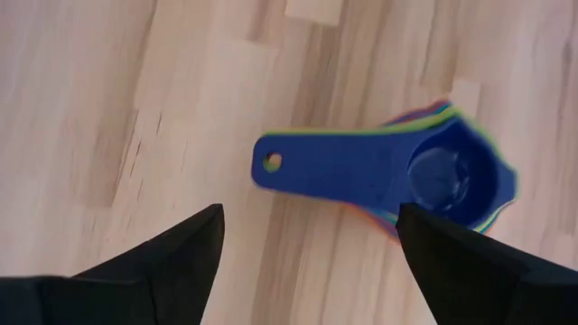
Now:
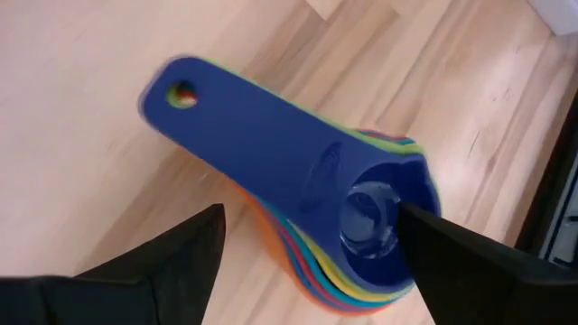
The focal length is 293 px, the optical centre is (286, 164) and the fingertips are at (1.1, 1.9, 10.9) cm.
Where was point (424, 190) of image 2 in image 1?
[472, 142]
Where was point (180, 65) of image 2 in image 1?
[262, 143]
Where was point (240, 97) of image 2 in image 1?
[307, 146]
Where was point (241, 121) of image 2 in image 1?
[314, 161]
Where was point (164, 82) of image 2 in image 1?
[258, 158]
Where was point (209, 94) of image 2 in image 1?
[288, 153]
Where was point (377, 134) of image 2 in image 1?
[414, 113]
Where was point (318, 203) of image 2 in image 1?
[386, 189]
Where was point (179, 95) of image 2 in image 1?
[270, 162]
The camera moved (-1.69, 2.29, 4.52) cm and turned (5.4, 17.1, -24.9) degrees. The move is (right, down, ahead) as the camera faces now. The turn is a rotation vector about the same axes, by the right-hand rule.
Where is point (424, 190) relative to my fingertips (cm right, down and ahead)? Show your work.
Match in image 1: (472, 142)
Lens distortion: small
Corrected for the turn = (472, 142) rotated by (-5.4, -17.1, 24.9) degrees = (357, 224)
Parallax in x = 357 - 424 = -67 px
Pixels from centre = 357 - 286 = 71 px
Depth = (focal length × move right - pixels from centre × move ahead) / parallax = (293 × (-1.69) - 71 × 4.52) / (-67) = (-495.17 - 320.92) / (-67) = -816.09 / (-67) = 12.2 cm
Right of the camera = (x - centre x) × depth / focal length = (424 - 286) × 12.2 / 293 = 5.7 cm
Down from the camera = (y - centre y) × depth / focal length = (190 - 164) × 12.2 / 293 = 1.1 cm
Offset = (right, down, depth) - fingertips = (5.7, 1.1, 12.2) - (1.1, 1.9, 10.9) = (4.6, -0.8, 1.3) cm
Between the fingers? maybe
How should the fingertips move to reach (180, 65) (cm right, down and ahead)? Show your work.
Match in image 1: (262, 143)
Lens distortion: small
Corrected for the turn = (262, 143) rotated by (-5.4, -17.1, 24.9) degrees = (178, 141)
Parallax in y = 141 - 65 = 76 px
Pixels from centre = 141 - 164 = -23 px
Depth = (focal length × move down - pixels from centre × move ahead) / parallax = (293 × 2.29 - (-23) × 4.52) / 76 = (670.97 - (-103.96)) / 76 = 774.93 / 76 = 10.2 cm
Right of the camera = (x - centre x) × depth / focal length = (180 - 286) × 10.2 / 293 = -3.7 cm
Down from the camera = (y - centre y) × depth / focal length = (65 - 164) × 10.2 / 293 = -3.4 cm
Offset = (right, down, depth) - fingertips = (-3.7, -3.4, 10.2) - (1.1, 1.9, 10.9) = (-4.8, -5.3, -0.7) cm
Between the fingers? no
